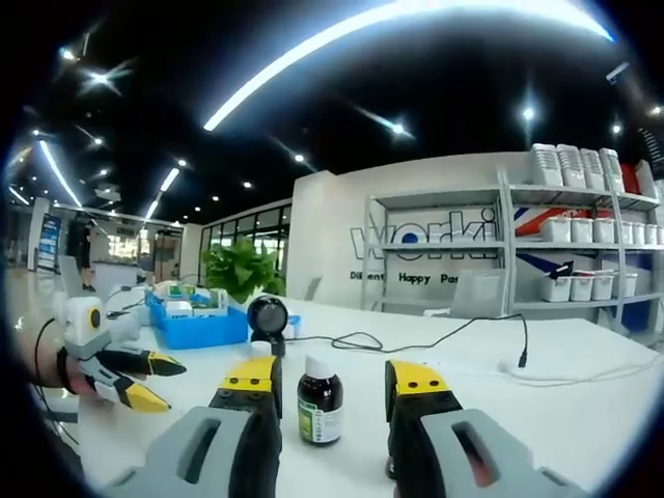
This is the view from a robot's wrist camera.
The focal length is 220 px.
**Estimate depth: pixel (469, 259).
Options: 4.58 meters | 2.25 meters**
2.25 meters

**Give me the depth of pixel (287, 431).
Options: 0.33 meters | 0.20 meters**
0.20 meters

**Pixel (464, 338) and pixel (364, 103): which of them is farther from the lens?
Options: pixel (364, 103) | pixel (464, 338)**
pixel (364, 103)

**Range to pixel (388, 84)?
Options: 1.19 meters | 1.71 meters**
1.71 meters

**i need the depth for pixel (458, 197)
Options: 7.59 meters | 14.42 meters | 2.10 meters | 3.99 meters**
2.10 meters

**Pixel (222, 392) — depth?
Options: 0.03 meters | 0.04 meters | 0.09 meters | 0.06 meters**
0.06 meters

